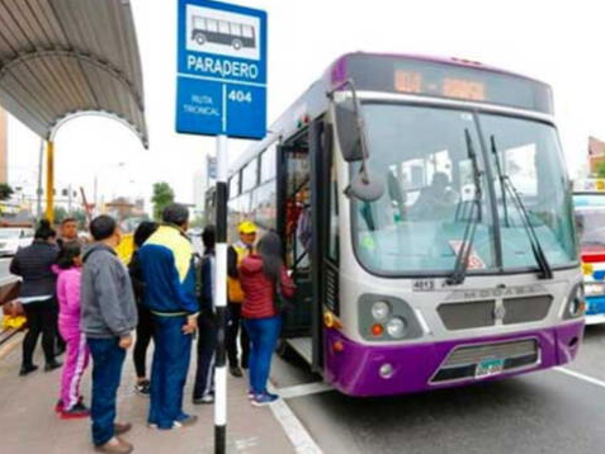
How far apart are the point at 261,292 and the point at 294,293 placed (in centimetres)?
76

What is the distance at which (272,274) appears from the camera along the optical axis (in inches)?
176

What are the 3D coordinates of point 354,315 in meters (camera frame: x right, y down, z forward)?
(0.41, 0.69, 3.66)

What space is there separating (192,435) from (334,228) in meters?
2.13

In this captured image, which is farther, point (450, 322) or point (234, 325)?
point (234, 325)

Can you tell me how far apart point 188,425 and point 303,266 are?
6.44ft

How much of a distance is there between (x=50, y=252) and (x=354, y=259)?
3.96 meters

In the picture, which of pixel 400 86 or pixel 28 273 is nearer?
pixel 400 86

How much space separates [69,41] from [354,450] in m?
5.59

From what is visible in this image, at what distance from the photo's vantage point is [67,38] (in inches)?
221

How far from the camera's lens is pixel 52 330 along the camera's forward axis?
5.75 m

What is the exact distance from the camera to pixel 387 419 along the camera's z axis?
4.32 meters

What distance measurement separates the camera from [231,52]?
3.53 m

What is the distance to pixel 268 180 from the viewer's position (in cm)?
639

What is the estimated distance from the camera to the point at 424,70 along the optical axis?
4.24m

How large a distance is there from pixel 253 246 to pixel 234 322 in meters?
1.09

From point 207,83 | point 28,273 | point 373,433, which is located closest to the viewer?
point 207,83

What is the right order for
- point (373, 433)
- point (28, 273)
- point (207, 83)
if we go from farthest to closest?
point (28, 273)
point (373, 433)
point (207, 83)

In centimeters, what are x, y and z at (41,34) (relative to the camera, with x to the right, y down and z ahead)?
(-304, -224, 541)

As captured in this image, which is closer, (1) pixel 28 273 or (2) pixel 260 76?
(2) pixel 260 76

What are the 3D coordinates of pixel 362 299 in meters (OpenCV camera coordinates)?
(0.47, 0.57, 3.64)

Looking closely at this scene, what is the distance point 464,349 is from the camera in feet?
12.6

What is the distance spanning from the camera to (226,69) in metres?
3.50
